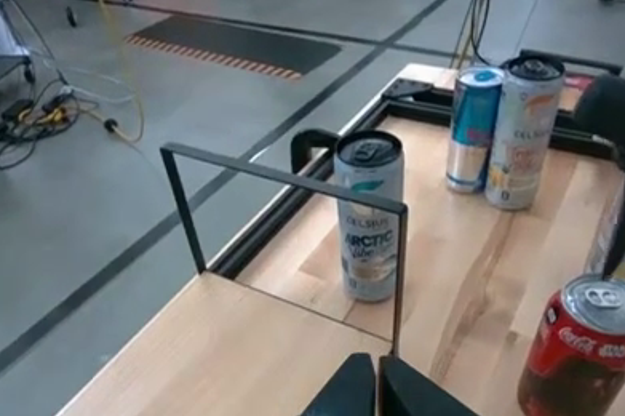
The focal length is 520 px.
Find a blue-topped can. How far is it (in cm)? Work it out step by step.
Position in the image: (480, 80)
Opposite edges: (460, 191), (482, 65)
Apparent span = √((482 − 460)² + (191 − 65)²) = 128 px
Actual span ≈ 13.9 cm
Depth = focal length × actual span ÷ apparent span = 520 × 13.9 ÷ 128 = 56.5 cm
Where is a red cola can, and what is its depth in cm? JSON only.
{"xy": [590, 343], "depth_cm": 31.8}
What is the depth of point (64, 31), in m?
3.616
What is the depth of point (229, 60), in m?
3.087
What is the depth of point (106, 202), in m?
2.130
